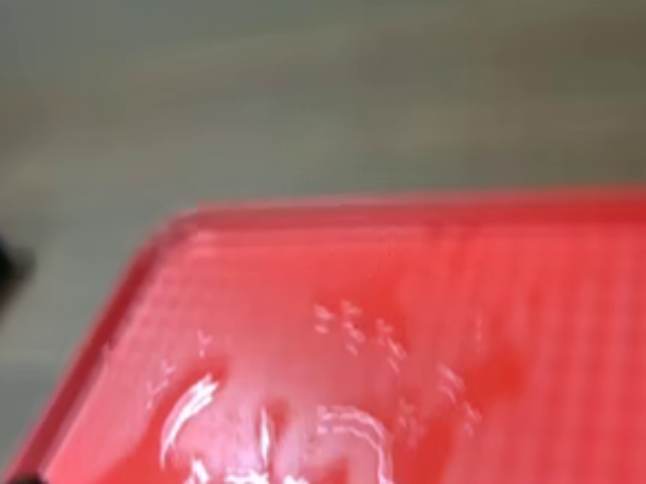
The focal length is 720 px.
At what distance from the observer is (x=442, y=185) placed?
479 millimetres

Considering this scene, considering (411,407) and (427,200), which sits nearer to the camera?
(411,407)

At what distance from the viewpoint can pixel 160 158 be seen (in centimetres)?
65.1

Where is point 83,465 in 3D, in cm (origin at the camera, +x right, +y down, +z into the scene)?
(-14.2, 13.4, 44.8)

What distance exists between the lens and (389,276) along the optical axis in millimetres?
440

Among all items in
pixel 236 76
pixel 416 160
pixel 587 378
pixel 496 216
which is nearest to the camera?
pixel 587 378

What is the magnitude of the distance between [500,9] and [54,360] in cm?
43.8

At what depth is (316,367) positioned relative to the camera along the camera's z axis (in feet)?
1.38

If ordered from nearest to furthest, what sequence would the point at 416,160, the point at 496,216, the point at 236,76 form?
the point at 496,216 < the point at 416,160 < the point at 236,76

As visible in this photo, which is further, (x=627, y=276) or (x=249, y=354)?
(x=249, y=354)

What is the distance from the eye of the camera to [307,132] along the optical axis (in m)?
0.58

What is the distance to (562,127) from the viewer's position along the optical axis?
0.47m

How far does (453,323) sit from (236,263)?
0.578 feet

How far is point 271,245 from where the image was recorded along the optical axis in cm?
50.6

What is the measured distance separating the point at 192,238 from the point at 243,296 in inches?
3.37

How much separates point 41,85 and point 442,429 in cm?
69.3

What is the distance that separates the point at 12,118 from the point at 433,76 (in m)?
0.51

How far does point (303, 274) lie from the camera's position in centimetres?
47.4

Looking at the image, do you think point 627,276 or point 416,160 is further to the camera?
point 416,160

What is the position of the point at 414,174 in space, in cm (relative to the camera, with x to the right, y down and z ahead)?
(6.5, -4.7, 49.9)

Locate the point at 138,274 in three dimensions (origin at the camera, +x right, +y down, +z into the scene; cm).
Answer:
(-13.0, 2.3, 53.7)

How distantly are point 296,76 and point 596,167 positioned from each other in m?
0.31

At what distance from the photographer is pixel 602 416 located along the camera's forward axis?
12.83 inches
